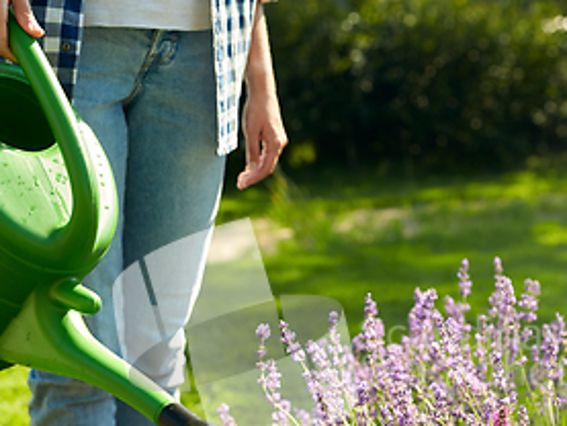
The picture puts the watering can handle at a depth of 1.33 m.
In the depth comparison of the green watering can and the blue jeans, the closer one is the green watering can.
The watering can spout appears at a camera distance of 1.38 m.
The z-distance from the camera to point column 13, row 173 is 1.38 m.
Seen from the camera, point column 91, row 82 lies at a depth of 1.54 m.
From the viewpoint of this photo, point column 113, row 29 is 1.54 m away.
